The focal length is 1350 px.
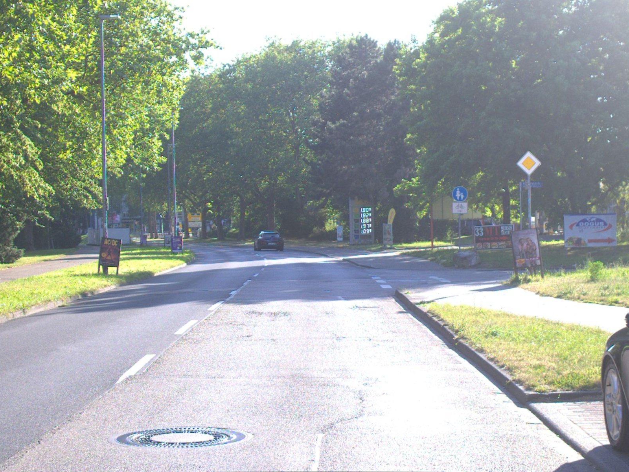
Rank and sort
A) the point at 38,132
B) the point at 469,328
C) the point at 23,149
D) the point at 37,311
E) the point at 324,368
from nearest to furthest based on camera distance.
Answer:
1. the point at 324,368
2. the point at 469,328
3. the point at 37,311
4. the point at 23,149
5. the point at 38,132

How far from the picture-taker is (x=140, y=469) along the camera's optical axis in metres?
8.65

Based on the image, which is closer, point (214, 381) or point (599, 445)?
point (599, 445)

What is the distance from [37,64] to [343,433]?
30.7 m

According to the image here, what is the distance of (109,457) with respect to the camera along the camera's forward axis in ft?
30.1

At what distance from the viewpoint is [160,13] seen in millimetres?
57452

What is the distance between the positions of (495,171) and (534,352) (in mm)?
44311

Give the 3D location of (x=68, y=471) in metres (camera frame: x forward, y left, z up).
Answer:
(8.63, 1.57, -1.50)

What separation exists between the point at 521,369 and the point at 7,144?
33.6 m

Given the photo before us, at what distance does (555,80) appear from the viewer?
59171mm

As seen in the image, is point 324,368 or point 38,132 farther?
point 38,132

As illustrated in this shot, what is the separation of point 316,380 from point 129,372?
86.0 inches

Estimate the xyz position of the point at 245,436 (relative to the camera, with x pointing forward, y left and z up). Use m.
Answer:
(10.08, 0.52, -1.49)

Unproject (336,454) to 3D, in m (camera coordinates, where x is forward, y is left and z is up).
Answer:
(9.29, -0.15, -1.49)

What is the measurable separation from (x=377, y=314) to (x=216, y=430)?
14503 mm

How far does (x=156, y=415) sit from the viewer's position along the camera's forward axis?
11.2 metres

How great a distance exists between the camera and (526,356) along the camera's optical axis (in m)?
14.8

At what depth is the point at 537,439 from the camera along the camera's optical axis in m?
9.97

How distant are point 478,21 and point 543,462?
1939 inches

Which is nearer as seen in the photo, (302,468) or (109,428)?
(302,468)

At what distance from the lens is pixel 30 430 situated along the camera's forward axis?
10.4 meters

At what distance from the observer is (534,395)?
1187 centimetres

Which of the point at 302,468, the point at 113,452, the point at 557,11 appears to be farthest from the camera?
the point at 557,11
